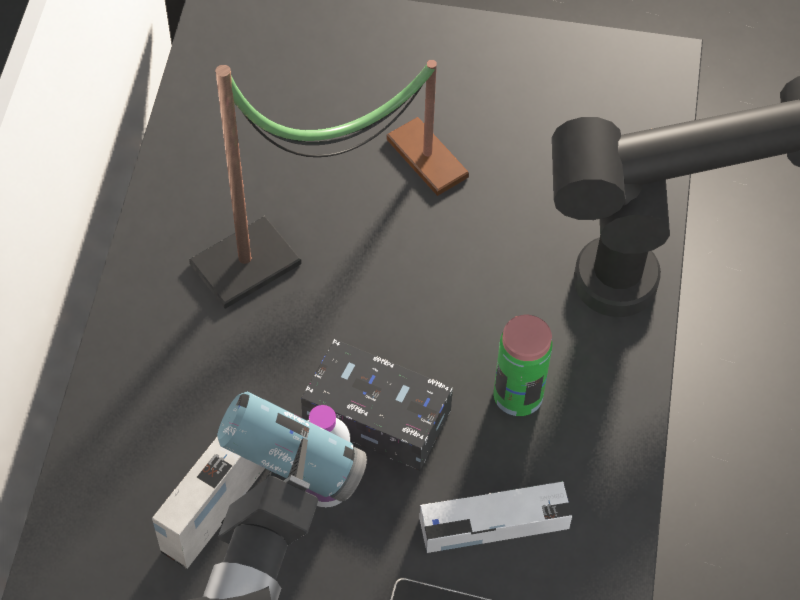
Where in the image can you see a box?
(495, 517)

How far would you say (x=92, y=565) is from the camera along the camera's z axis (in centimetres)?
198.5

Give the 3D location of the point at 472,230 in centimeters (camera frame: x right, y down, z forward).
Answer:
(9.7, -9.3, 224.6)

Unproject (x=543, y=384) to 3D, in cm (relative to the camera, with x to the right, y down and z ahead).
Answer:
(17.5, 10.3, 205.1)

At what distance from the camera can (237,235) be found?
2142mm

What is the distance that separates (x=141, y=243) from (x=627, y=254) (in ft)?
2.095

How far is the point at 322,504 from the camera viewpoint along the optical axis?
2023 millimetres

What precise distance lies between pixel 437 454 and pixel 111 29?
2.436ft

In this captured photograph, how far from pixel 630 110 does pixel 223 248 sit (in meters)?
0.606

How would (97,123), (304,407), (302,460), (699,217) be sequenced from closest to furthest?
(302,460) → (304,407) → (97,123) → (699,217)

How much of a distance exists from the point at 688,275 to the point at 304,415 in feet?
3.733

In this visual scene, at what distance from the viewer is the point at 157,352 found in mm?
2140

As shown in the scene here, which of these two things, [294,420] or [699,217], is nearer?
[294,420]

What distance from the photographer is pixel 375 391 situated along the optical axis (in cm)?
204.6

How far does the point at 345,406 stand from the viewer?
2.034 meters

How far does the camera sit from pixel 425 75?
2.138 metres

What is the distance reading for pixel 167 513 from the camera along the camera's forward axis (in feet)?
6.282

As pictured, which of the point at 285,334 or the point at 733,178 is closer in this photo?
the point at 285,334
